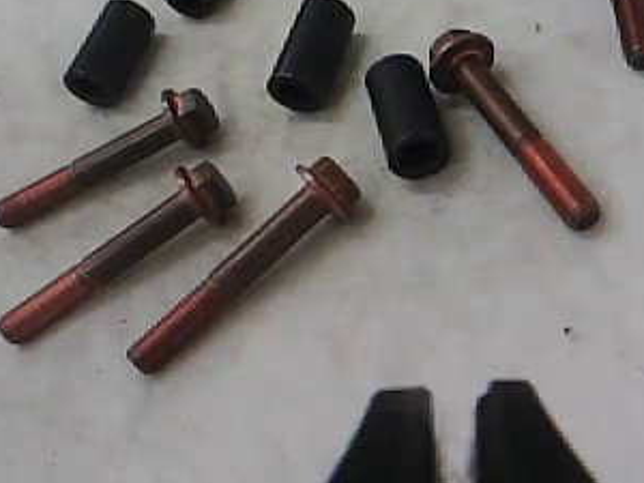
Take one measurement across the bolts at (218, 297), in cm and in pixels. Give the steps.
True size ≈ 6.8 cm
Opposite edges: (143, 372), (344, 172)
Size in the image = sqrt((344 - 143)^2 + (372 - 172)^2) = 284 px
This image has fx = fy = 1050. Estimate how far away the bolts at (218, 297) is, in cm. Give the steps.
Distance from the camera = focal length * true size / size in the image = 1050 * 6.8 / 284 = 25.1 cm
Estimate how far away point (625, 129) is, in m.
0.258
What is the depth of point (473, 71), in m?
0.269
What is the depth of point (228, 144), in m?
0.293
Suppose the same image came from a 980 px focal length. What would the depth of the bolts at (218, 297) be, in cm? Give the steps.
Distance from the camera = focal length * true size / size in the image = 980 * 6.8 / 284 = 23.5 cm
